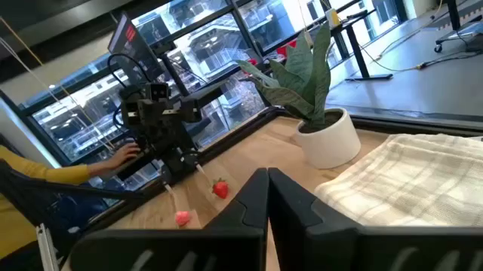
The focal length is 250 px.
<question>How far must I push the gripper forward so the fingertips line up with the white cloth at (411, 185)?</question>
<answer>5.8 inches</answer>
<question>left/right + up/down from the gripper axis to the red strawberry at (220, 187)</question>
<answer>left by 2.6 inches and down by 8.9 inches</answer>
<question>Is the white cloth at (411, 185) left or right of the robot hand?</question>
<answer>right</answer>
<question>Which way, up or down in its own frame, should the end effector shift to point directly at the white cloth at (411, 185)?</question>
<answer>down</answer>
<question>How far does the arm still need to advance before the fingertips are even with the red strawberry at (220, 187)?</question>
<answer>13.9 inches</answer>
